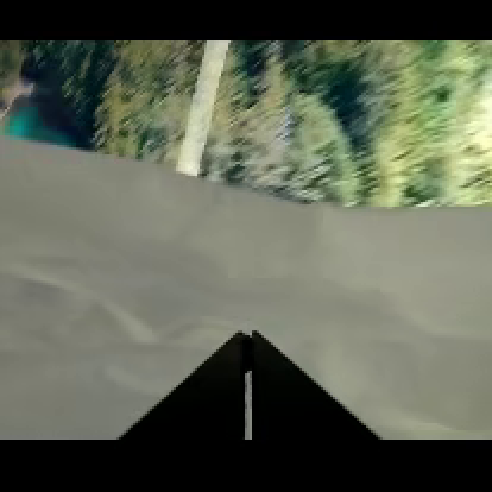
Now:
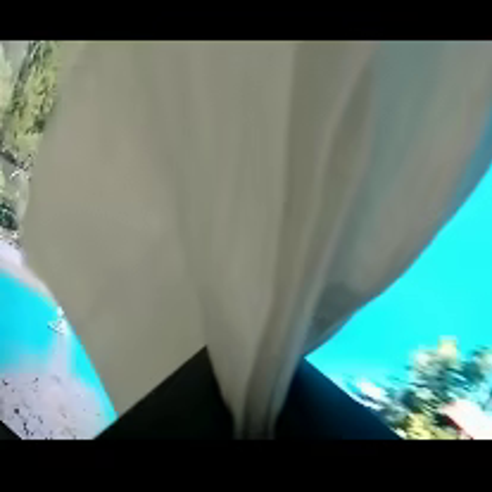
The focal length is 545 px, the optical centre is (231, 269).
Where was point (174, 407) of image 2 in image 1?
on the gripper
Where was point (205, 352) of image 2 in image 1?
on the gripper
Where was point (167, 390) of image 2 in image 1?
on the gripper
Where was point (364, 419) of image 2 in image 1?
on the gripper
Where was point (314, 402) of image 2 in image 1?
on the gripper
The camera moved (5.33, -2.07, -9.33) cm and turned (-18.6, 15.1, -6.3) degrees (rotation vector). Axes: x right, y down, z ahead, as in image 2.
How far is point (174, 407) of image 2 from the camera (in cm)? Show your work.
Match in image 1: it moves with the camera, so can't triangulate
Depth by eye ≈ 11.7 cm
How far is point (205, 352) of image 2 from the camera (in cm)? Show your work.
Match in image 1: it moves with the camera, so can't triangulate
Depth by eye ≈ 14.9 cm
